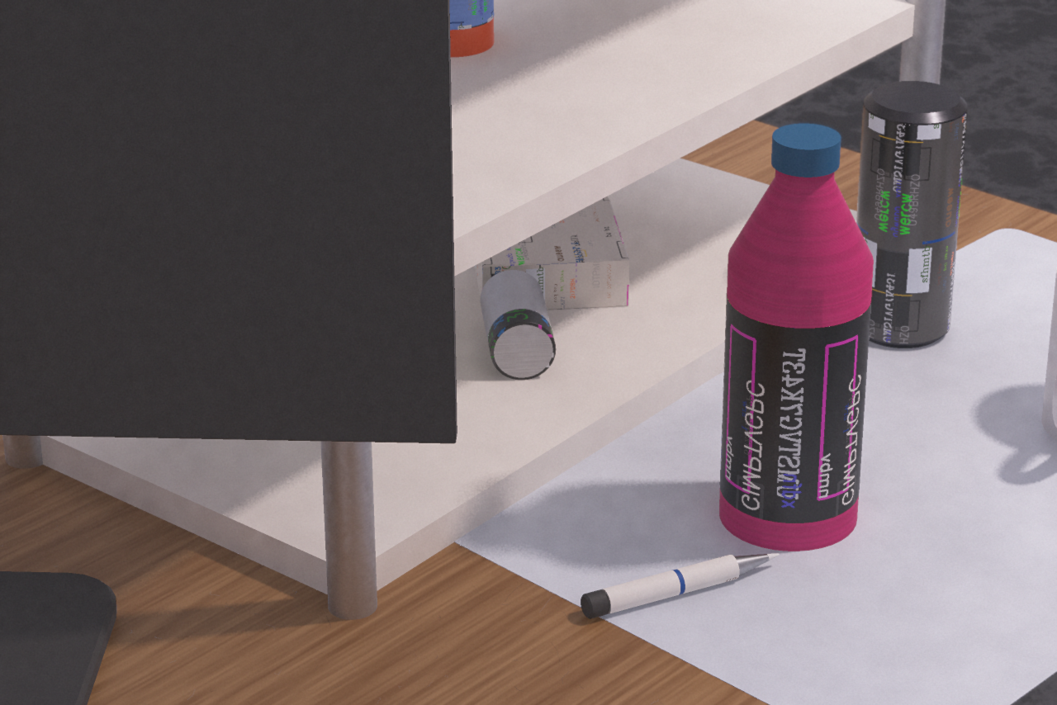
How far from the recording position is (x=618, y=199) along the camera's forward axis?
1516mm

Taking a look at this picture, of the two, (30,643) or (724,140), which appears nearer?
(30,643)

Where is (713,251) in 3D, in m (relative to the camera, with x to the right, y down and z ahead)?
(0.103, -0.056, 1.452)

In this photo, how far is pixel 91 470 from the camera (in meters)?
1.25

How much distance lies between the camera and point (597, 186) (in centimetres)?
122.1

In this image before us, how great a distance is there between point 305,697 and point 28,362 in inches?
7.52

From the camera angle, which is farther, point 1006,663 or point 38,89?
point 1006,663

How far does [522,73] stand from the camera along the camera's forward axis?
132.2cm

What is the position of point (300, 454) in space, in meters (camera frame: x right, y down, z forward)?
(-0.109, 0.049, 1.250)

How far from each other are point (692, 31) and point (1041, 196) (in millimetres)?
2322

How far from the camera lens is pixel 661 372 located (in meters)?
1.32

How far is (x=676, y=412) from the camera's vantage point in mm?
1323

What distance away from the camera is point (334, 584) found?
3.769 feet

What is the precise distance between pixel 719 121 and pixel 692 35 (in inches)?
3.80

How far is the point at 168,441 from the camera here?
1.26 m

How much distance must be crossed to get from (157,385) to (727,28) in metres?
0.47

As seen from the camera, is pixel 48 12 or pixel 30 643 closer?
pixel 48 12
